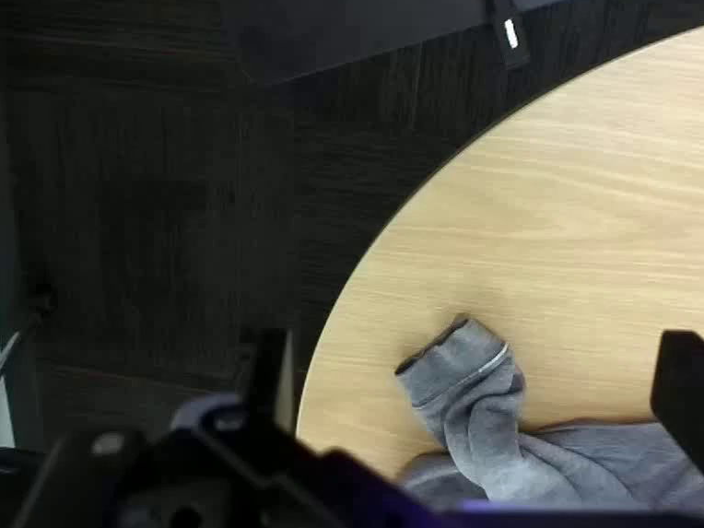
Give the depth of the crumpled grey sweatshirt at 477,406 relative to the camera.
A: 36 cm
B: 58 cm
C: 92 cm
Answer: B
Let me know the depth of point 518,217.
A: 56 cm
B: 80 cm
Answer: A
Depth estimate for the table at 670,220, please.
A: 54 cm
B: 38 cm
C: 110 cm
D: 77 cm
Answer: A
